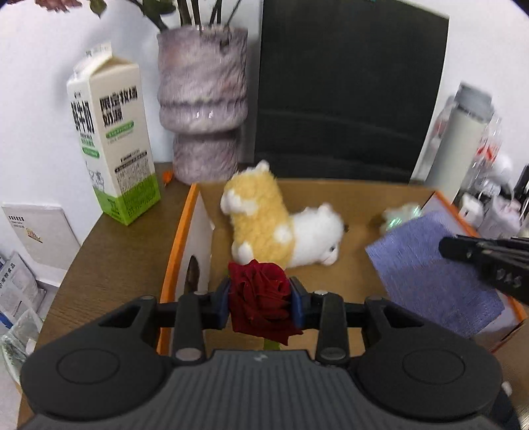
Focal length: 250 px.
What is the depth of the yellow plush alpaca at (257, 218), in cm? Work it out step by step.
Physical span ≈ 5.4 cm
Edge pixels: (232, 224), (287, 211)
Span in the image = √((287 − 232)² + (224 − 211)²) = 57 px
Depth = focal length × physical span / span in the image = 250 × 5.4 / 57 = 23.7 cm
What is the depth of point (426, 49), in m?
0.21
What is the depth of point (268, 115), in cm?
30.2
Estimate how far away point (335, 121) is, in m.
0.30
